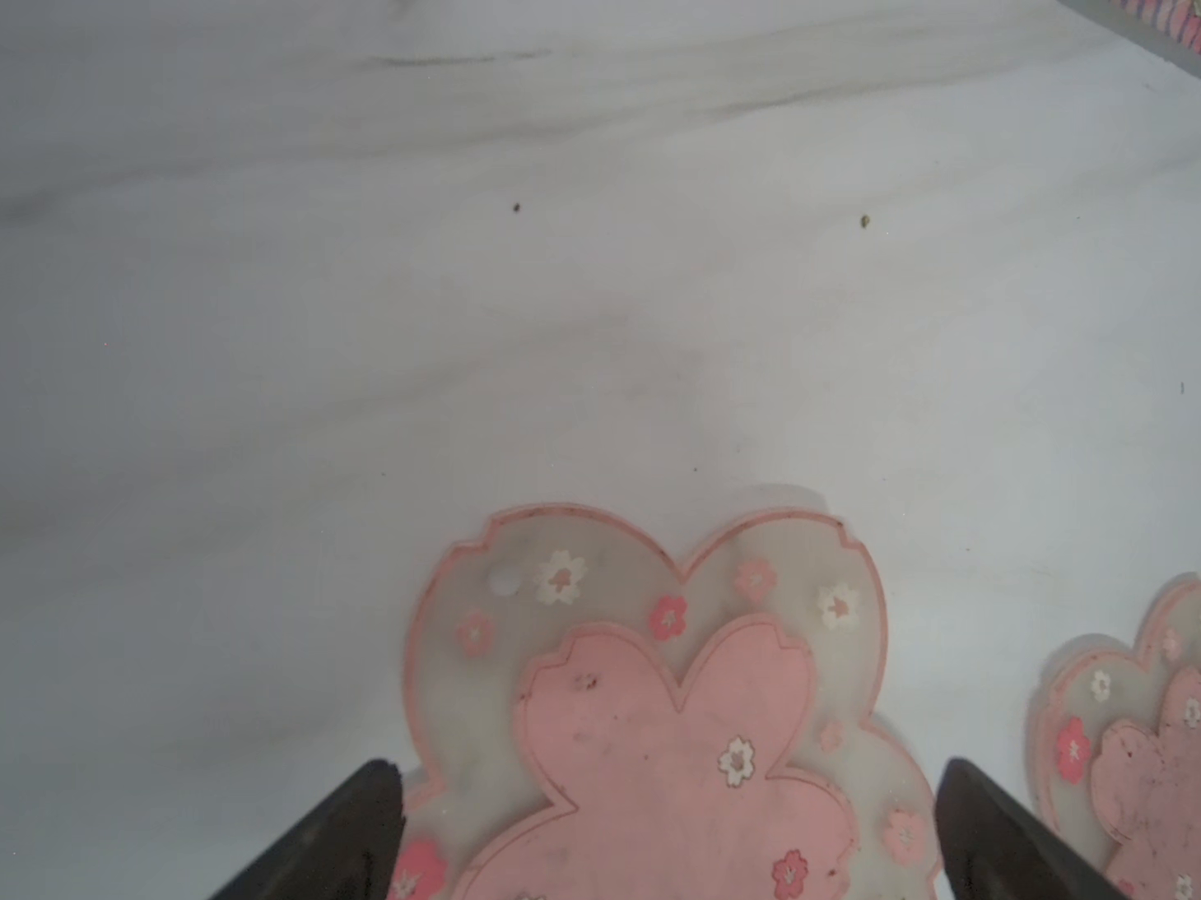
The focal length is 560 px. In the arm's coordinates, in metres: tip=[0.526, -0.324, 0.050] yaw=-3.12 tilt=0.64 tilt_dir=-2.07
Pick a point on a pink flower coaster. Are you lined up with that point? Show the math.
Pink flower coaster: pixel (669, 810)
Spot straight below the gripper: (609, 727)
Error right in the picture ~ 0.015 m
Error up in the picture ~ -0.020 m
Picture right, in the arm's axes = (cos(yaw), sin(yaw)) = (cos(-3.12), sin(-3.12)) = (-1.000, -0.022)
Picture up, in the arm's axes = (-sin(yaw), cos(yaw)) = (0.022, -1.000)
Move = error right * picture right + error up * picture up = 0.015 * (-1.000, -0.022) + (-0.020) * (0.022, -1.000) = (-0.015, 0.020) m
Goal = tip + move = (0.526, -0.324) + (-0.015, 0.020) = (0.511, -0.304) m
Distance to move = sqrt((-0.015)**2 + 0.020**2) = 0.025 m
Lined up (within 0.02 m)? 0.025 >= 0.02, so no
